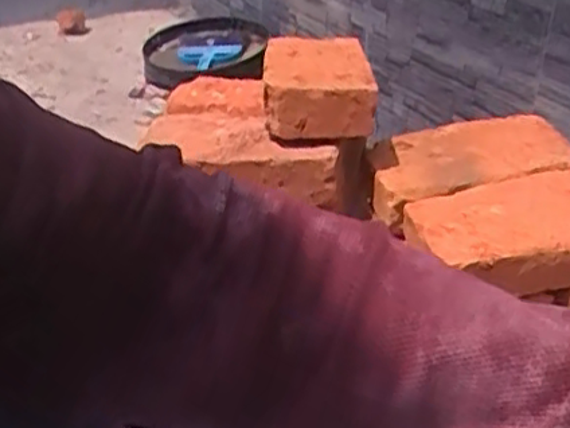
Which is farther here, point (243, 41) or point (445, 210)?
point (243, 41)

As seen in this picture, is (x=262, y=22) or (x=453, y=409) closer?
(x=453, y=409)

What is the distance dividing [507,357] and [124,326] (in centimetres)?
14.5

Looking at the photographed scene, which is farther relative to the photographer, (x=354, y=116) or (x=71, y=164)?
(x=354, y=116)

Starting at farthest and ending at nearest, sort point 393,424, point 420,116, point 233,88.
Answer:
point 420,116, point 233,88, point 393,424

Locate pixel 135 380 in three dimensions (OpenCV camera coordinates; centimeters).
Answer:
(-6.1, 6.7, 31.1)

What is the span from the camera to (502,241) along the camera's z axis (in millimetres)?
603

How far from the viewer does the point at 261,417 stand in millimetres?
315

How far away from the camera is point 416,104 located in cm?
127.3

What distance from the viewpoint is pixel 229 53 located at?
5.222 feet

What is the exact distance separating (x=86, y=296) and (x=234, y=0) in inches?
62.51

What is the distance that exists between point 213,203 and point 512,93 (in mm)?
971

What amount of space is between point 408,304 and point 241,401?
0.266 ft

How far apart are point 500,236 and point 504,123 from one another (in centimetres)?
19.3

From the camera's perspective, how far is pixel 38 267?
27.9 centimetres

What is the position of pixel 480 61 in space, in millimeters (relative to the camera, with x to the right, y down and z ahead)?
(309, -241, 1206)

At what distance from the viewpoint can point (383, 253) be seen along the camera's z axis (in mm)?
295

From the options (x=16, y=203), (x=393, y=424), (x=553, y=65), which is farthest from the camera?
(x=553, y=65)

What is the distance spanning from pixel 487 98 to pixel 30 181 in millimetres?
1001

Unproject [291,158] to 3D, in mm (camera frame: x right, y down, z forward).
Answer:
(6, -51, 700)

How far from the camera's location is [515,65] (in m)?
1.079

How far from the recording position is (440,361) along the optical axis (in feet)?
0.929

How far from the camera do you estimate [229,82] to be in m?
0.844
